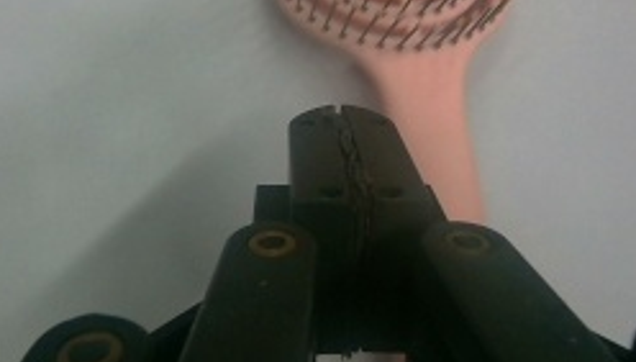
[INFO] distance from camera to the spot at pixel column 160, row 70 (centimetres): 15.6
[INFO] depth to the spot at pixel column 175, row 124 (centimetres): 15.5
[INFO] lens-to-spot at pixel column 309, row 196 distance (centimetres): 8.0
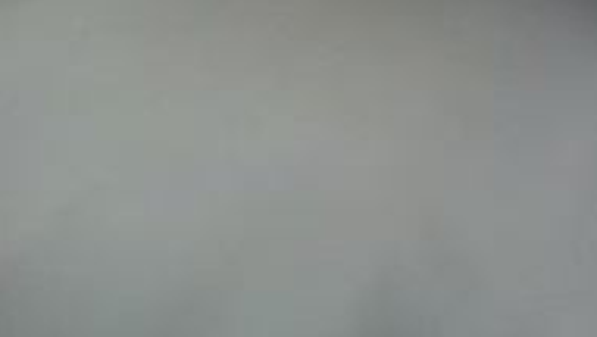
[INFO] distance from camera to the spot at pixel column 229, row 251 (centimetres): 18.7
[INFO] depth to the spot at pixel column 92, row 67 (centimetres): 22.4
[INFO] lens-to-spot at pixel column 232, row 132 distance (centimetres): 21.7
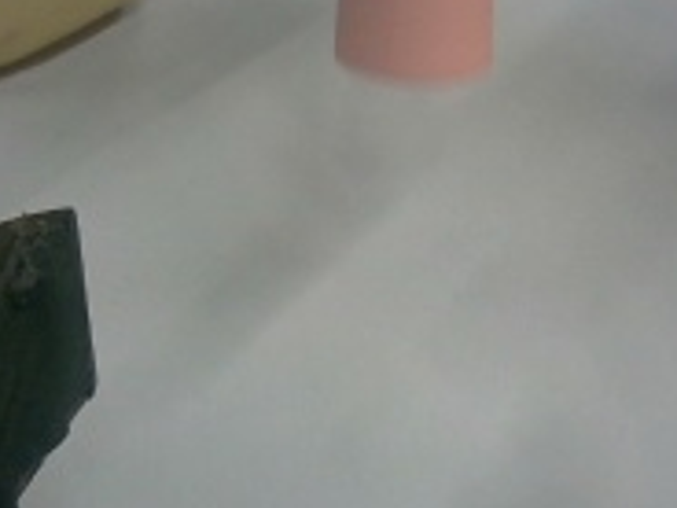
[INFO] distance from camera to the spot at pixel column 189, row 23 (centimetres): 28.6
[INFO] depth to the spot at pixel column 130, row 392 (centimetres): 18.9
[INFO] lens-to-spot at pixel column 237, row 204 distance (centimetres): 23.0
